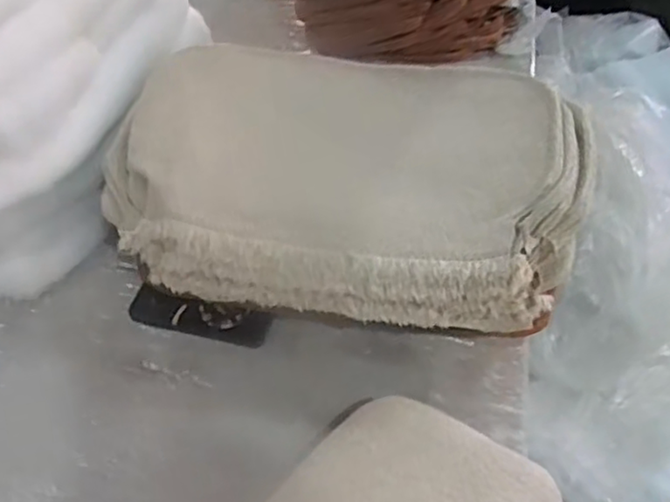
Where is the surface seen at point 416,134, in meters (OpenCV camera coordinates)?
(0.088, -0.126, 0.745)

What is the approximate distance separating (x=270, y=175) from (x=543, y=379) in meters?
0.41

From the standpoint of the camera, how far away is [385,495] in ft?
1.87

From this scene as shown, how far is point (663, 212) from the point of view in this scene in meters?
0.80

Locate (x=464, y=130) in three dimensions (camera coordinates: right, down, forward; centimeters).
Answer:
(13.8, -12.9, 73.9)

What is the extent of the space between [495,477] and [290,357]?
0.25 meters

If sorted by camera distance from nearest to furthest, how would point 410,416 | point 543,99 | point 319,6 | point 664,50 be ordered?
1. point 410,416
2. point 543,99
3. point 319,6
4. point 664,50

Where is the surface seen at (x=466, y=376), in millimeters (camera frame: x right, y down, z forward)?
(138, 131, 718)

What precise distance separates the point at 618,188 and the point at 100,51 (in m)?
0.63

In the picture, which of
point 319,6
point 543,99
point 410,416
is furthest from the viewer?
point 319,6

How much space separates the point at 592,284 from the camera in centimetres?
81.1

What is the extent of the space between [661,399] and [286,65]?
23.01 inches

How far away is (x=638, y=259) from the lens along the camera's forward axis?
790mm

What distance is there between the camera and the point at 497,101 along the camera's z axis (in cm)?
75.2

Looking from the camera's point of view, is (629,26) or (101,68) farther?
(629,26)

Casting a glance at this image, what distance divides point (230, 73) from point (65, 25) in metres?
0.17

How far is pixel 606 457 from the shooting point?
0.80m

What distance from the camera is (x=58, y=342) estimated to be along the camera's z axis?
29.59 inches

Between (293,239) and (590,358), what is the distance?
1.279 feet

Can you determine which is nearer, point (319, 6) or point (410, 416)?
point (410, 416)

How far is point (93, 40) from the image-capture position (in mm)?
742

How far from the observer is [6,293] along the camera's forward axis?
2.510 feet
